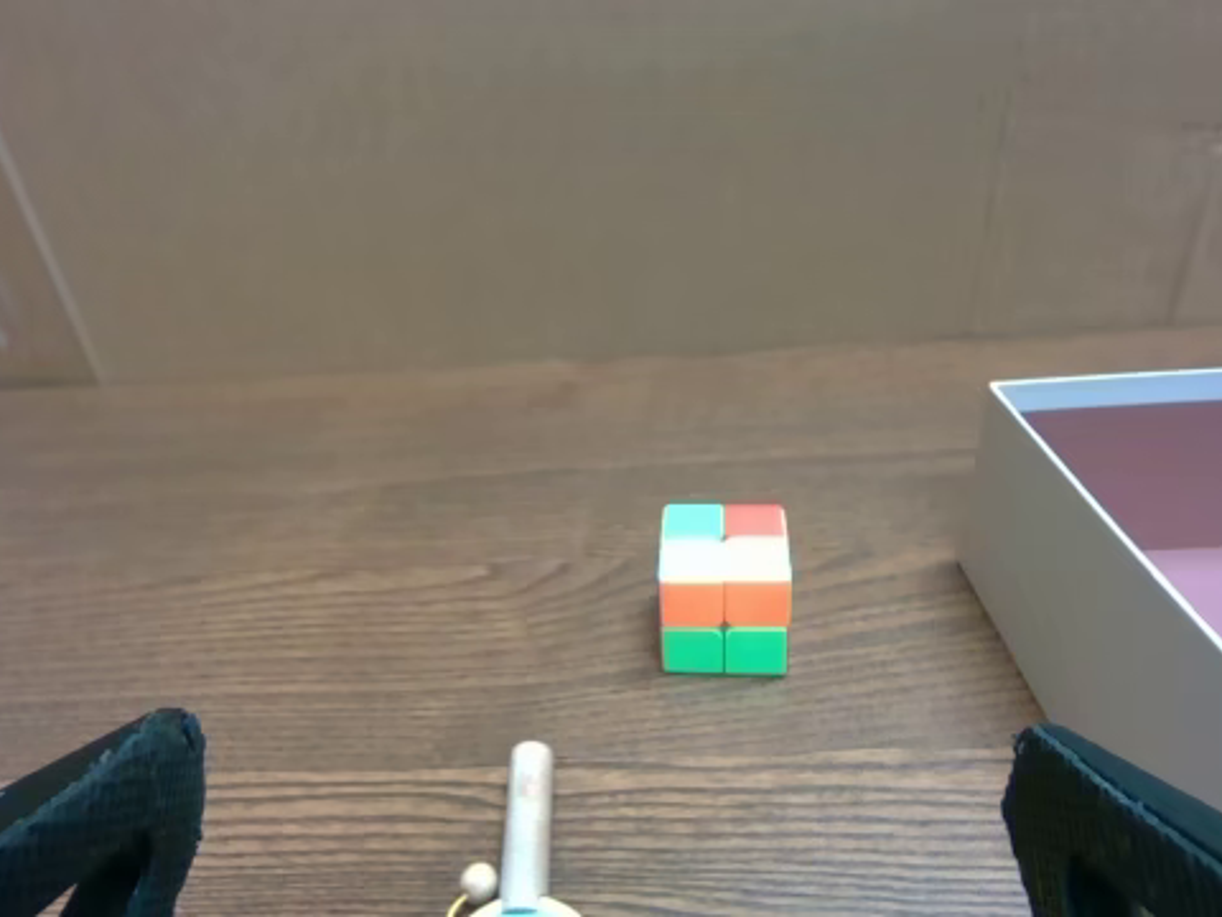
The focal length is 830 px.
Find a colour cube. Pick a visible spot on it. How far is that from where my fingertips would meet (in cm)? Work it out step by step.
Where the fingertips would meet: at (604, 753), depth: about 9.5 cm
Colour cube: at (724, 543), depth: about 32.1 cm
Forward = object depth - fingertip depth = 32.1 - 9.5 = 22.6 cm
Right of the fingertips: about 4.4 cm
Down from the fingertips: about -0.2 cm
Straight-line distance = sqrt(forward^2 + right^2 + down^2) = sqrt(22.6^2 + 4.4^2 + (-0.2)^2) = 23.0 cm
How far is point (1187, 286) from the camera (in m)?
0.576
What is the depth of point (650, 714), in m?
0.316
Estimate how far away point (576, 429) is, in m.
0.519
